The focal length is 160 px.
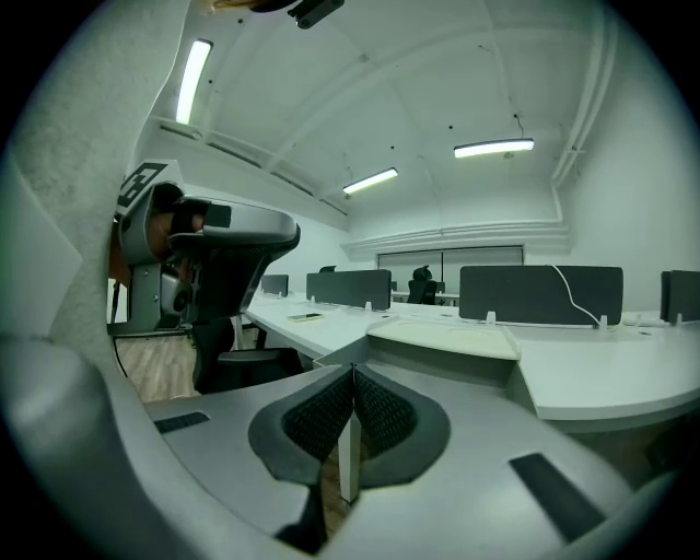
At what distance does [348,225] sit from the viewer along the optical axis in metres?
5.044

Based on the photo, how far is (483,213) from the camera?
8.631 feet

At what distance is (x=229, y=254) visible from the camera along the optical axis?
0.117 meters

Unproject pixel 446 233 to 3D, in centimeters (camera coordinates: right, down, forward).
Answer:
(196.7, -100.9, 314.0)

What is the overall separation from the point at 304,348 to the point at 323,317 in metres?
0.289

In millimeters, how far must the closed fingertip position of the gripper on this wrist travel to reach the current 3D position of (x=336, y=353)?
127

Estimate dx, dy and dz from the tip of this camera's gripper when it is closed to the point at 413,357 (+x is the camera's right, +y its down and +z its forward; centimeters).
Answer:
(10.4, 6.9, 13.7)

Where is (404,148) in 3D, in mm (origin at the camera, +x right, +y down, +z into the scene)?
(943, -2485, 2513)

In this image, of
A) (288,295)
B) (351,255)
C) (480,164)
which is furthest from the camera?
(351,255)

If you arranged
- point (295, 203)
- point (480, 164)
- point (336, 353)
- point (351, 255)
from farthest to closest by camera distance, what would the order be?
point (351, 255), point (295, 203), point (480, 164), point (336, 353)

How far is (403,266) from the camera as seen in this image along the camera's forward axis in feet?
14.486

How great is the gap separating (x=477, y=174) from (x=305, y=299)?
3999 millimetres

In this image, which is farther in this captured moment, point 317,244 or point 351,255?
point 351,255

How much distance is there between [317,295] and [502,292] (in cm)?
122.8

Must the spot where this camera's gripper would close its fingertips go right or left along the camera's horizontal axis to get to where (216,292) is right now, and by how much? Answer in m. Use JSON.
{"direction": "left", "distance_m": 0.118}

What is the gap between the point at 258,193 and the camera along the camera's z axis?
116.93 inches

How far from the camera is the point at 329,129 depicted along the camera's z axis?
222.4cm

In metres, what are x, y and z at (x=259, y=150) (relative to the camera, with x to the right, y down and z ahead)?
(-1.939, -2.711, 2.603)

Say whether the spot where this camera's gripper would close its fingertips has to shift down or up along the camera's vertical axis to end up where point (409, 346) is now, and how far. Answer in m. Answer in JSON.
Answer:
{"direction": "down", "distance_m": 0.052}

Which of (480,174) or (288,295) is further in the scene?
(480,174)

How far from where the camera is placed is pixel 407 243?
3.893m

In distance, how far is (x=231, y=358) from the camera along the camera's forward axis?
0.480 meters

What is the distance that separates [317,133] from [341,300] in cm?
303.4

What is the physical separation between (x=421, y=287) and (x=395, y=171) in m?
2.056

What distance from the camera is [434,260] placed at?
12.595 feet

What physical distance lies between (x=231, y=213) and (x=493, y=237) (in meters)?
3.927

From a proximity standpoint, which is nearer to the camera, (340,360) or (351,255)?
(340,360)
